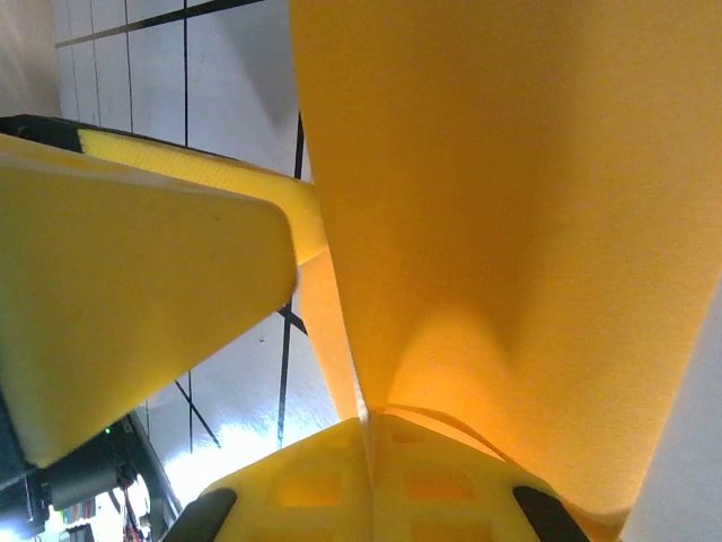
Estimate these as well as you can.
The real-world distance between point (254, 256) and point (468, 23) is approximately 0.06 meters.
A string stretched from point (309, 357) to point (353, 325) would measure 0.03 meters.
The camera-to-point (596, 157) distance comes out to 0.07 meters.
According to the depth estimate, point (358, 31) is 0.11 meters from the camera.
